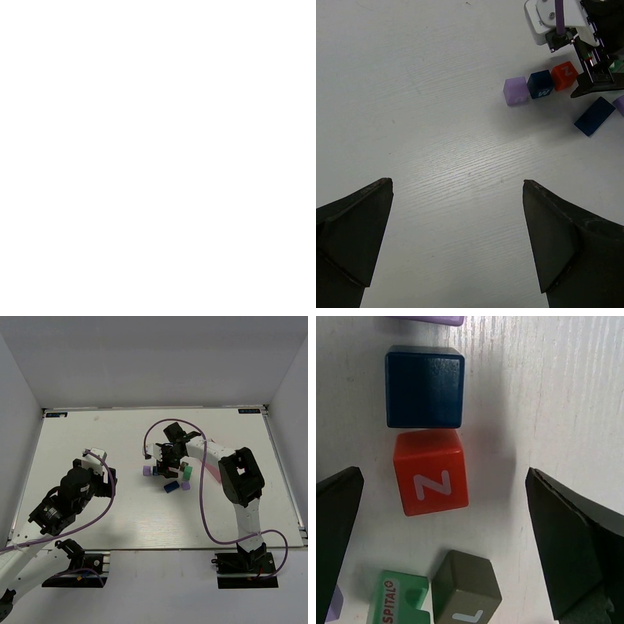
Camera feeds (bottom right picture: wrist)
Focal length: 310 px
is the olive cube at column 466, row 587 left of the jaws
A. No B. Yes
A.
Robot, how far are your fingertips from the dark blue cube at column 424, row 386?
A. 5cm B. 2cm C. 3cm
A.
Am I, at my fingertips, closer than 4cm to the green block at column 398, row 597?
A. Yes B. No
B.
The red cube at column 431, row 472 closer than 0.95cm to the fingertips?
A. Yes B. No
B.
